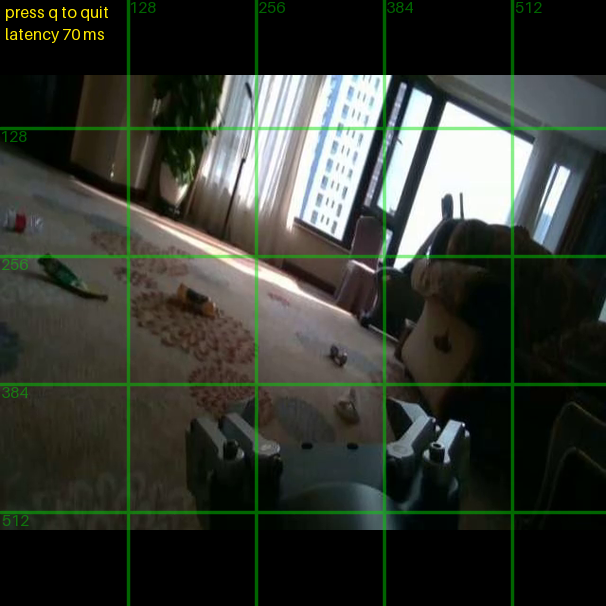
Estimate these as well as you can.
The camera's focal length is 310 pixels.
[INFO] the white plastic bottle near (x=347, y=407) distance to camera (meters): 1.26
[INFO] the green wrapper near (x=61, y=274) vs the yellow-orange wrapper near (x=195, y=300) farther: yellow-orange wrapper
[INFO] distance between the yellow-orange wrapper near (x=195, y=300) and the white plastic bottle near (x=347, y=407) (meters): 0.82
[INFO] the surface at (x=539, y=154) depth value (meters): 3.64
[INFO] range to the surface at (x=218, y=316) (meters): 1.56
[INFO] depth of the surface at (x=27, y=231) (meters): 1.41
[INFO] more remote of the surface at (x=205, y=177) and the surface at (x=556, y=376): surface at (x=205, y=177)
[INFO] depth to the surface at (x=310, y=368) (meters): 1.52
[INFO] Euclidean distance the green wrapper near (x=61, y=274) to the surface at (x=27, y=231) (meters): 0.48
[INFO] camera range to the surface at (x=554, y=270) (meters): 1.90
